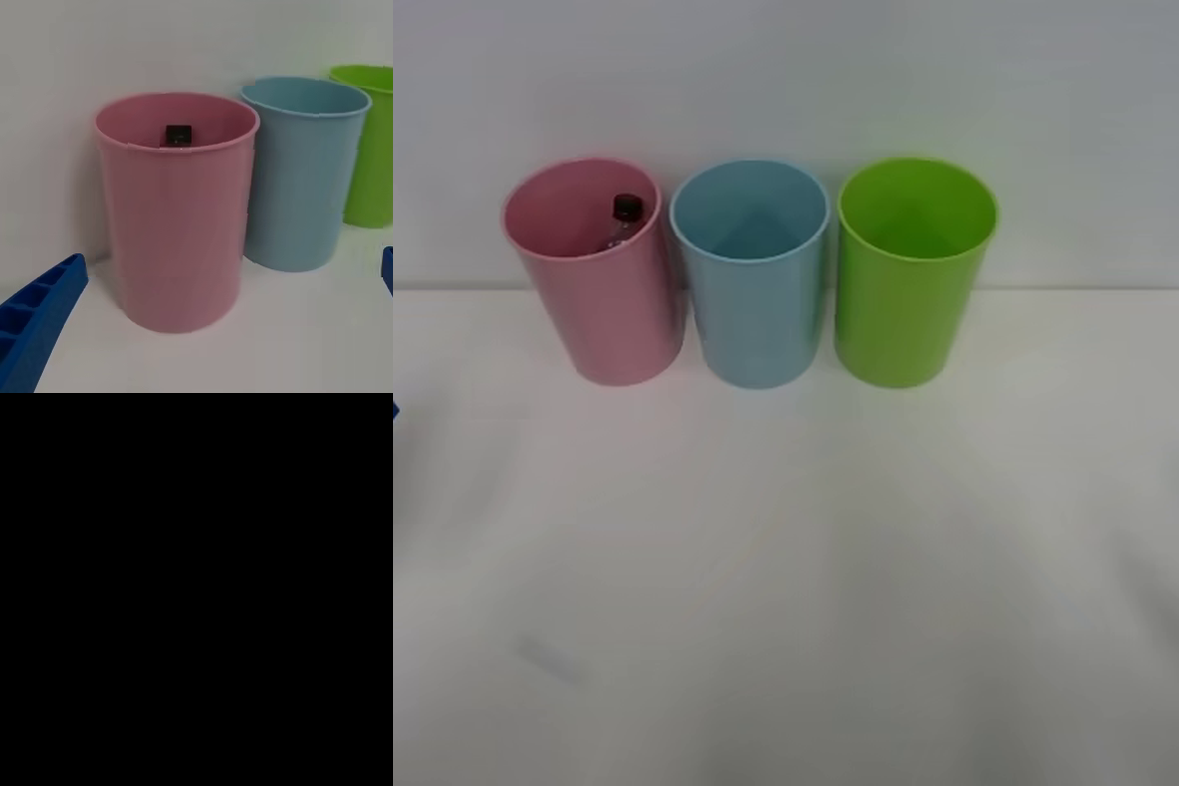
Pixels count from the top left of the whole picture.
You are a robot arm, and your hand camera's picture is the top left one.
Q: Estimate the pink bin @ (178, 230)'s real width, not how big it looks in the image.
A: Just about 14.0 cm.
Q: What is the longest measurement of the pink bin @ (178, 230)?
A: 26.7 cm.
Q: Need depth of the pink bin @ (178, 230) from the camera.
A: Roughly 36.1 cm from the viewpoint.
